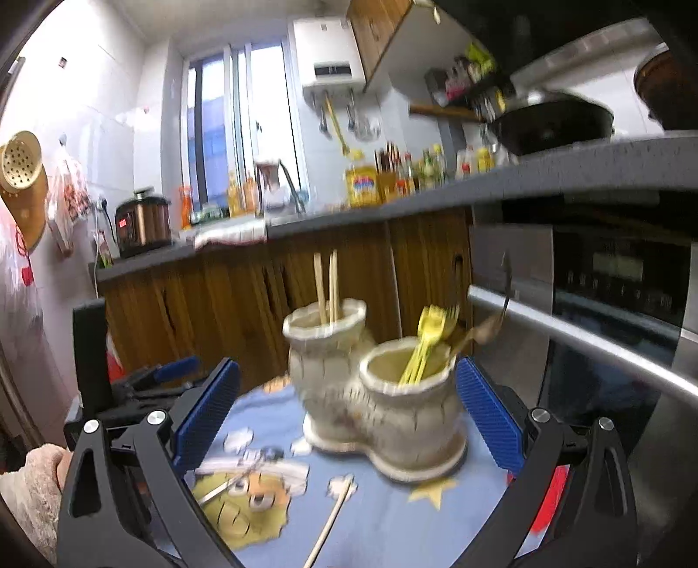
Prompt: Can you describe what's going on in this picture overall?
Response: A gripper with blue-padded fingers reaches toward a kitchen work area seen from a low, tilted angle. In front of it, a pale double-pot utensil holder stands on a blue cloth with cartoon-like patterns, with thin sticks lying nearby. Behind it are wooden cabinets, a dark counter crowded with bottles and cookware, and a tall window.

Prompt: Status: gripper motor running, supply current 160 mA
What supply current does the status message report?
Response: The reported supply current is 160 mA.

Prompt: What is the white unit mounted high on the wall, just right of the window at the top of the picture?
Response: A water heater

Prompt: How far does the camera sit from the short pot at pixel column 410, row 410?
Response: Close to 18.0 cm.

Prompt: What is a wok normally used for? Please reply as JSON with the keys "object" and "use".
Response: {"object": "wok", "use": "stir-frying and cooking food over high heat"}

